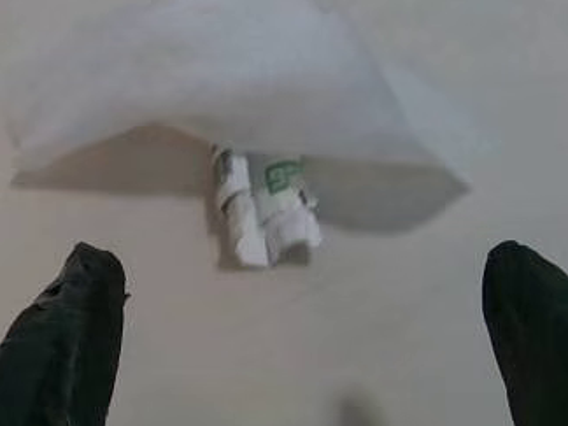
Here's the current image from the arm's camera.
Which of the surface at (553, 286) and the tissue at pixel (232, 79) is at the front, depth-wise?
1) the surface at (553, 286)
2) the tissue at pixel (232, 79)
1

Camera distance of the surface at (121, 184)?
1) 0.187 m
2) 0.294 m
1

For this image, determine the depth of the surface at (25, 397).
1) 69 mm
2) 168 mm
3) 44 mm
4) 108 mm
1

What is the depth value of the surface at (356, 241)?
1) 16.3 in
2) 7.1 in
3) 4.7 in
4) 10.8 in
2

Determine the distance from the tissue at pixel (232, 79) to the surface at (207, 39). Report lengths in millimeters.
15 mm

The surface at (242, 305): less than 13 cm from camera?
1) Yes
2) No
2

